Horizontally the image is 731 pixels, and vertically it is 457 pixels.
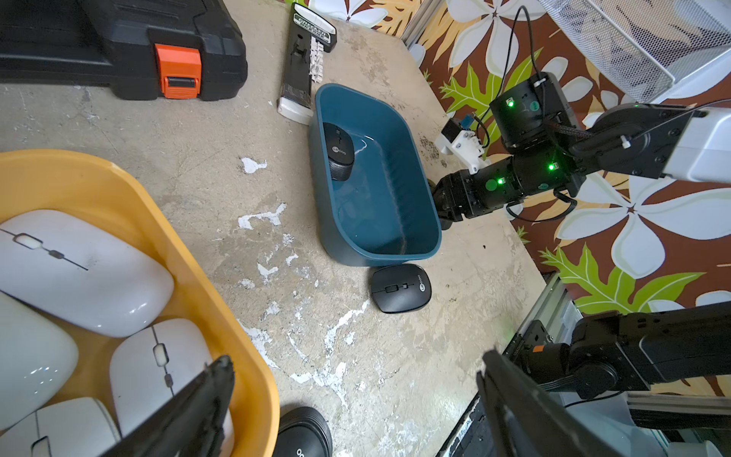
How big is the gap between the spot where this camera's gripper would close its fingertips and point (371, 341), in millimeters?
225

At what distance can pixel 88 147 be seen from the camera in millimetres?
233

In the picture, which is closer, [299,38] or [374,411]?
[374,411]

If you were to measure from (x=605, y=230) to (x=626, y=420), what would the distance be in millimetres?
368

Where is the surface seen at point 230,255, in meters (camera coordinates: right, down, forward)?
(-0.135, 0.030, 0.260)

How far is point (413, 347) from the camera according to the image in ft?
1.093

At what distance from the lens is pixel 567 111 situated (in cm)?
28.8

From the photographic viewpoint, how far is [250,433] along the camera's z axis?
0.597ft

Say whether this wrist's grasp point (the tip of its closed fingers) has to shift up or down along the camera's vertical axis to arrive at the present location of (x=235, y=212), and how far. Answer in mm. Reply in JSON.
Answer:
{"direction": "up", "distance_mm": 62}

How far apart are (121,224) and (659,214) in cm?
82.2

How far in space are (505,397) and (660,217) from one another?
2.180ft

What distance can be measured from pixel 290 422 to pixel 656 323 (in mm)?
416

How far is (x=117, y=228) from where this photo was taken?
218 mm

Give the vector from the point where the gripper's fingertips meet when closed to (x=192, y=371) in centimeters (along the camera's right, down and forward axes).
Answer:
(-12.6, 5.1, 9.3)

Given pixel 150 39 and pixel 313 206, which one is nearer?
pixel 150 39

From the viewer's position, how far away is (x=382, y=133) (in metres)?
0.442

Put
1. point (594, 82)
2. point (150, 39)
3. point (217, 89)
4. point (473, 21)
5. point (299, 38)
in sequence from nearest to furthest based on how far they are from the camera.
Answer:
point (150, 39) < point (217, 89) < point (299, 38) < point (594, 82) < point (473, 21)

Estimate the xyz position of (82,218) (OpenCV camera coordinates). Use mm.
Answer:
(-228, -4, 207)

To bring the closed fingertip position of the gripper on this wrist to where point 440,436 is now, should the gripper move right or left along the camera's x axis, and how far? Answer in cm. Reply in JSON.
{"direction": "right", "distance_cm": 9.1}

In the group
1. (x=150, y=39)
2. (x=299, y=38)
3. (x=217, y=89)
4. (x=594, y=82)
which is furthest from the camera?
(x=594, y=82)

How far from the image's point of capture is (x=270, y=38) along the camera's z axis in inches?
16.83

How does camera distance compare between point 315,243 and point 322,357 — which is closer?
point 322,357

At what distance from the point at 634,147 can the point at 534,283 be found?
15.92 inches

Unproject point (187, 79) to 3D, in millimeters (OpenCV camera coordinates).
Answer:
(-185, -142, 269)

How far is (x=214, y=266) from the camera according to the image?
249mm

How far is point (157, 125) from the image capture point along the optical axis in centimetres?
27.4

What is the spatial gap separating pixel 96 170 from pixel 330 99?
0.271m
